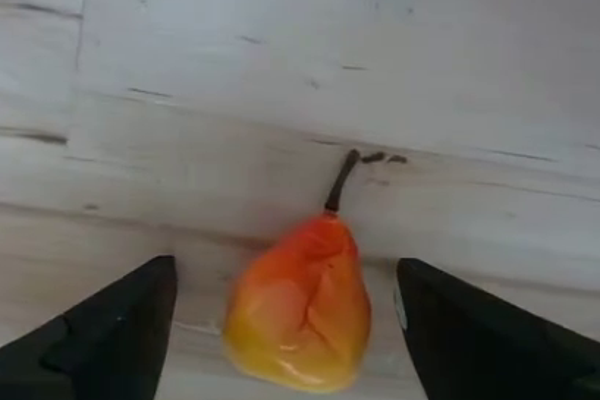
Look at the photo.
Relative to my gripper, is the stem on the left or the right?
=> Going by the photo, right.
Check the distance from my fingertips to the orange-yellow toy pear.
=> I'd put it at 2.0 cm.
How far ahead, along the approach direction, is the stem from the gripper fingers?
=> That'd be 0.7 cm.
